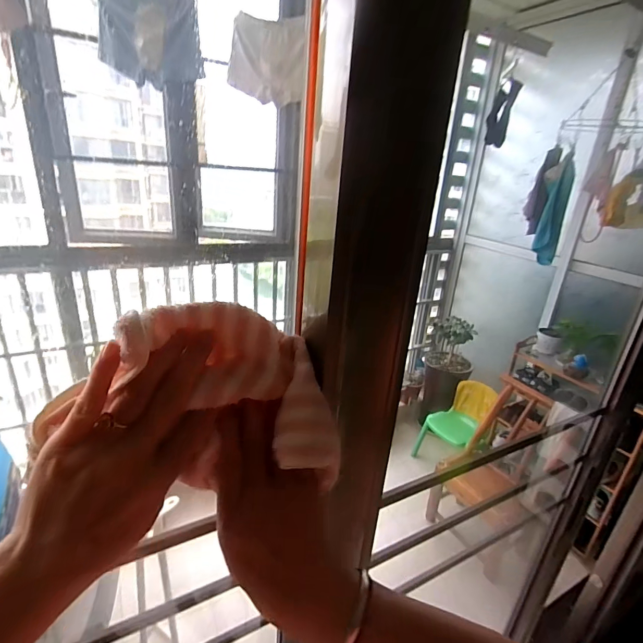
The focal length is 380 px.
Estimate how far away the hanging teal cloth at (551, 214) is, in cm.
142.0
